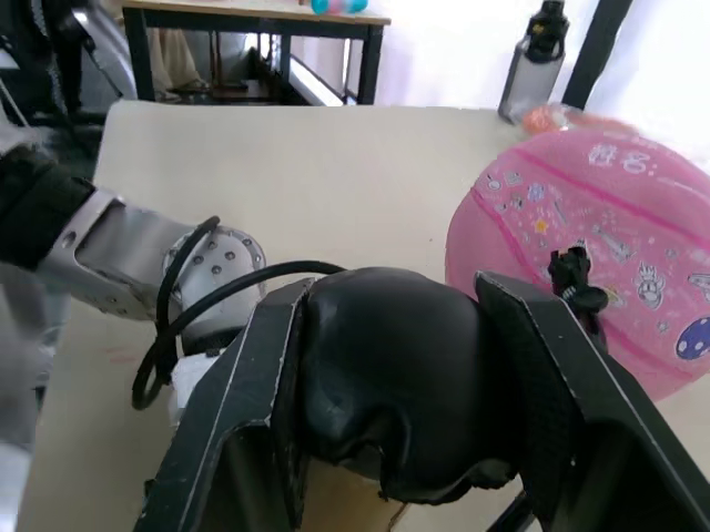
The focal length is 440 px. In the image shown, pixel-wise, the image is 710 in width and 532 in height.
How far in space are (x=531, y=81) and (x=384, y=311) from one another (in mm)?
796

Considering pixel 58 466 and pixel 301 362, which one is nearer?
pixel 301 362

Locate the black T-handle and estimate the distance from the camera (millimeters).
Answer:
(388, 387), 64 millimeters

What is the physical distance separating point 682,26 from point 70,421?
3.336 feet

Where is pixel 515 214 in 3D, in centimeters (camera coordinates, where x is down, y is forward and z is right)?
(-2.5, 23.1, 8.5)

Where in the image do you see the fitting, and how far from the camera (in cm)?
[574, 274], 19.9 cm

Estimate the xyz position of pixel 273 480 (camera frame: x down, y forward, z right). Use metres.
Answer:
(0.031, 0.060, -0.012)

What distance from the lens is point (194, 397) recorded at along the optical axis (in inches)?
2.40

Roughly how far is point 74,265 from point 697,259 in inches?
12.08

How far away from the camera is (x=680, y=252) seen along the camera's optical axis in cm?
19.8

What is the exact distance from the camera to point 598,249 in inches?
8.03

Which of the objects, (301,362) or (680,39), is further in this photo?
(680,39)

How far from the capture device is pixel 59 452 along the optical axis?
0.758 ft

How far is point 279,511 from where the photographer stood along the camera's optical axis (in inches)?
2.49

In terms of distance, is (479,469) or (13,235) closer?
(479,469)

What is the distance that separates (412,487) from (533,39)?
2.718 feet

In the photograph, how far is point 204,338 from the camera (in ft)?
0.717

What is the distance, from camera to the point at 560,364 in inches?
2.42

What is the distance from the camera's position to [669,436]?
57mm
